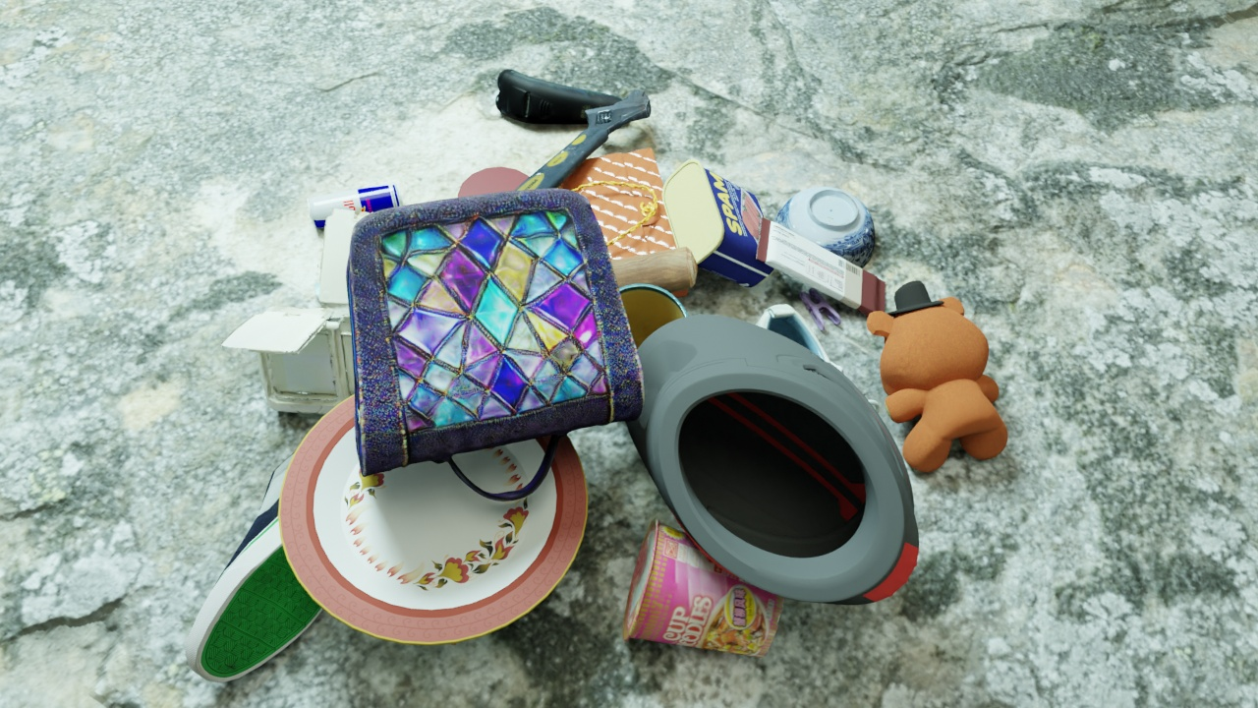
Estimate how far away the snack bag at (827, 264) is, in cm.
90.9
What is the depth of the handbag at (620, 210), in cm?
93.7
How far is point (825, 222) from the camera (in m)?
0.938
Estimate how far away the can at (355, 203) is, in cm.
94.6
